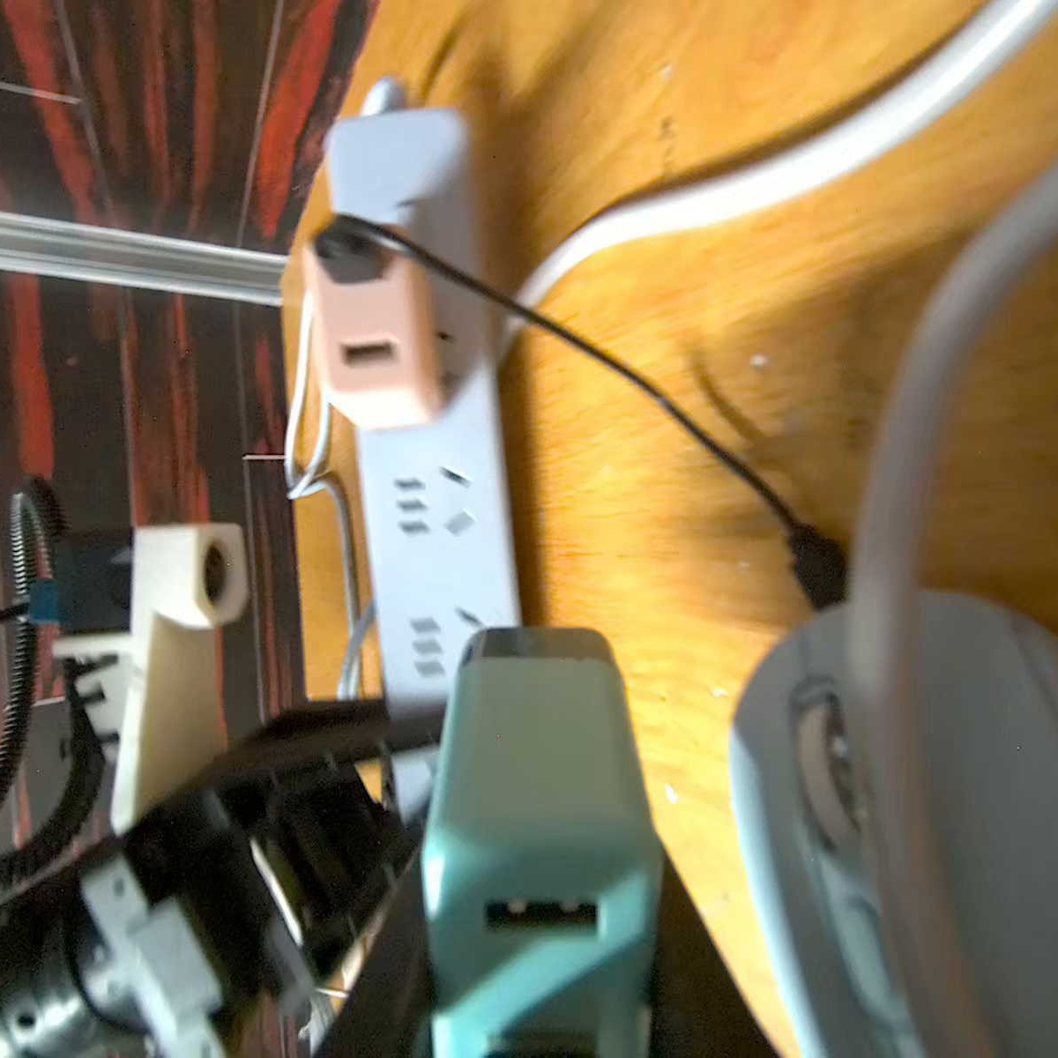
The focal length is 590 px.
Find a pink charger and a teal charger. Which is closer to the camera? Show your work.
Pink charger: pixel (375, 359), depth ≈ 15.5 cm
Teal charger: pixel (538, 826), depth ≈ 6.4 cm
Depths: 6.4 < 15.5
Closer: teal charger
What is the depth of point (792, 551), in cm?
11.0
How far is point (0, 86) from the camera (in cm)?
39.8
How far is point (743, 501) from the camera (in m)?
0.12
